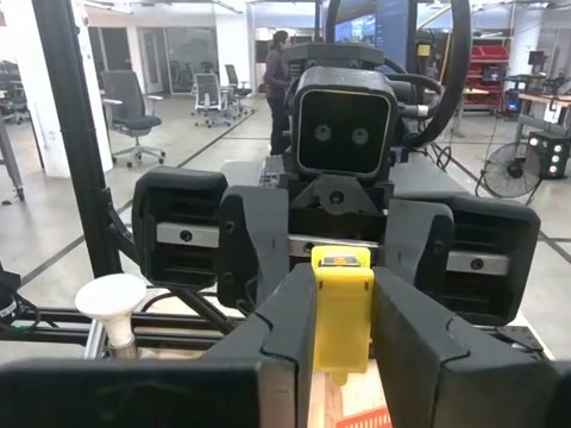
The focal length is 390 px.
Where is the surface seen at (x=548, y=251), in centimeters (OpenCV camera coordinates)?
(199.4, 28.3, 279.8)

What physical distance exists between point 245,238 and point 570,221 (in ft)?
13.320

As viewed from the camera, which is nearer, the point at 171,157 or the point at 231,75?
the point at 171,157

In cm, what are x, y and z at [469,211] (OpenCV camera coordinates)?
(8.5, -0.1, 17.4)

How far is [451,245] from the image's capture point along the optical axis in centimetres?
16.4

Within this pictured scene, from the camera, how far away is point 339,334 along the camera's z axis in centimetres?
10.3

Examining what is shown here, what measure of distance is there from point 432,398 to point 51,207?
4.351 meters

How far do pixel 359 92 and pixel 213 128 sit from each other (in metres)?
5.997

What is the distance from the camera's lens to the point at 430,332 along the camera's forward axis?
0.216 feet

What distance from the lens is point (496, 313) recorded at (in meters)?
0.184

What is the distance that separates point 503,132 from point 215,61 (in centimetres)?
418.5

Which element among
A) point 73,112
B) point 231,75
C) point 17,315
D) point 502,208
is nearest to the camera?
point 502,208

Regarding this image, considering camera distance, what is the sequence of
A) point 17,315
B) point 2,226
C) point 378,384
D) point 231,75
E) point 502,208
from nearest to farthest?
1. point 502,208
2. point 378,384
3. point 17,315
4. point 2,226
5. point 231,75

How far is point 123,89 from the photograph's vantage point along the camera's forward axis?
476.0 centimetres

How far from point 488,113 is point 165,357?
5.930 metres

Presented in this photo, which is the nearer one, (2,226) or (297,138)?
(297,138)

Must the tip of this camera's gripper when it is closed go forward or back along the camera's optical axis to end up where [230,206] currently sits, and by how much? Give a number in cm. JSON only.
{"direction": "forward", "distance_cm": 6.3}

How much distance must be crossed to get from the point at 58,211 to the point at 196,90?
281.2cm

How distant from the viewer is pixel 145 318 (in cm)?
75.8

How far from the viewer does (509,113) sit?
206.98 inches

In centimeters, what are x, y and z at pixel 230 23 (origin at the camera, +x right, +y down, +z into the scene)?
(-77.2, -269.5, 549.1)

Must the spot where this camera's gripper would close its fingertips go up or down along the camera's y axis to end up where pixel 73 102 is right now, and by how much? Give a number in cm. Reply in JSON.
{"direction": "up", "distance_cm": 17.3}

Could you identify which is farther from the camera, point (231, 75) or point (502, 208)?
point (231, 75)

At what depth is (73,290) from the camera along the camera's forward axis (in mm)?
2473

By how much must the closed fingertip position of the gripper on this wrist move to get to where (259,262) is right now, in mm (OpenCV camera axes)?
(-26, 0, 44)

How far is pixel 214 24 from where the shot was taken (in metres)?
5.509

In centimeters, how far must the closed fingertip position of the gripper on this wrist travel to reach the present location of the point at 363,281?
1.0
